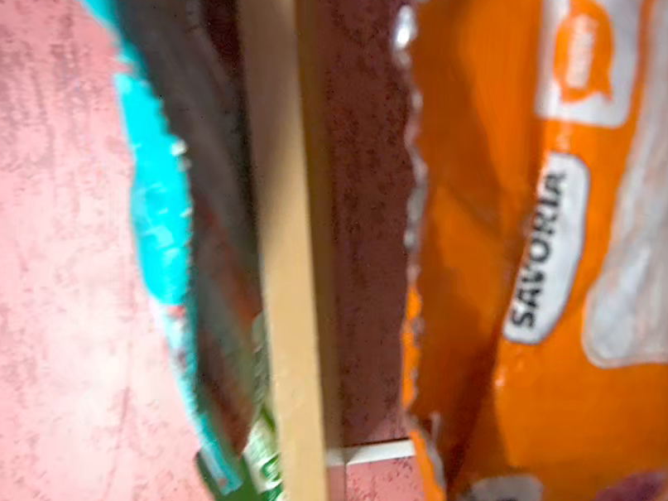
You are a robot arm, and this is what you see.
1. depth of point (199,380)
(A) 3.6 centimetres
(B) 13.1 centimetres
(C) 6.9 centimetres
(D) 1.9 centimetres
(B)
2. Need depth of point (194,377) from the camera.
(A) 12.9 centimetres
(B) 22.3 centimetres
(A)
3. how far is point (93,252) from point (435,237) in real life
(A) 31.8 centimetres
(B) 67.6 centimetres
(A)
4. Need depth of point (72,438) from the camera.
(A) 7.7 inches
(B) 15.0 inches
(B)
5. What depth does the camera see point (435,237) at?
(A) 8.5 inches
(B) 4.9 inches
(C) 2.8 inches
(C)
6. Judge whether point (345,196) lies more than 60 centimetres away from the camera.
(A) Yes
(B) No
(B)
